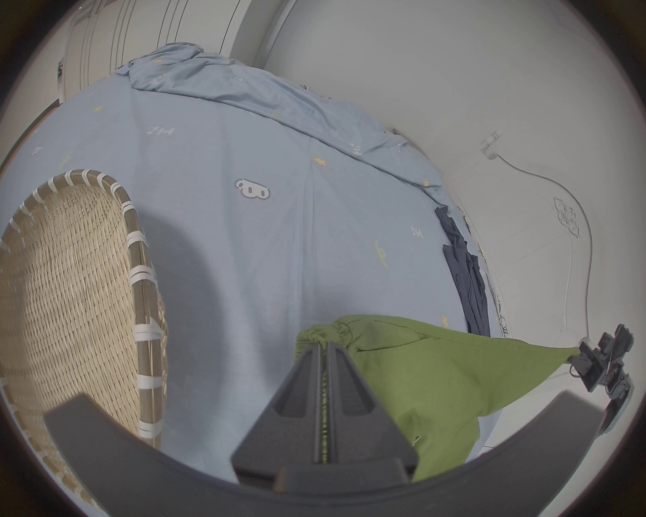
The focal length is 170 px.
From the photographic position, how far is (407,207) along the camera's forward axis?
480mm

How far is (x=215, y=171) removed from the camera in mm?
213

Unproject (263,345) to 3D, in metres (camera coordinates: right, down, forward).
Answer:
(-0.059, 0.086, 0.155)

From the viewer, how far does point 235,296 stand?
162 mm

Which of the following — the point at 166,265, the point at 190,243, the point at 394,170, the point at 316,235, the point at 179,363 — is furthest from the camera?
the point at 394,170

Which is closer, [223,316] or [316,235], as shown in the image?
[223,316]

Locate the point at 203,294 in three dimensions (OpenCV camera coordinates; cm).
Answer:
(-11.7, 3.6, 14.7)

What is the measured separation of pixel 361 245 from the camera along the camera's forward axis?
0.959ft

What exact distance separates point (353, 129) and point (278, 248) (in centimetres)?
46.5

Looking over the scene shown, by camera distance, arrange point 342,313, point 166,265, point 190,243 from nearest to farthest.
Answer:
point 166,265 → point 190,243 → point 342,313

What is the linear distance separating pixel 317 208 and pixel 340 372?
0.820 ft

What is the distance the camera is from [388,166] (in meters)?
0.513

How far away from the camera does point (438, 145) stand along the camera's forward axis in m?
1.189

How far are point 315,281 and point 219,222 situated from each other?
5.40 inches

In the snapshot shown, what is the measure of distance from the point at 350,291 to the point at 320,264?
0.184ft

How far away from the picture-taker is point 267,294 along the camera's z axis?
18.1cm

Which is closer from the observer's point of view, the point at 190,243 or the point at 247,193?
the point at 190,243

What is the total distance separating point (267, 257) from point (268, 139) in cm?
27.0

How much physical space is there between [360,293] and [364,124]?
587 mm

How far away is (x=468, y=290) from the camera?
0.452m

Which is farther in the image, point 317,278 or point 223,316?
point 317,278

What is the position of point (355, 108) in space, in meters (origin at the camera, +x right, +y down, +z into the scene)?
(0.127, -0.595, 0.555)

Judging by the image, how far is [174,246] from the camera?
14.9 cm
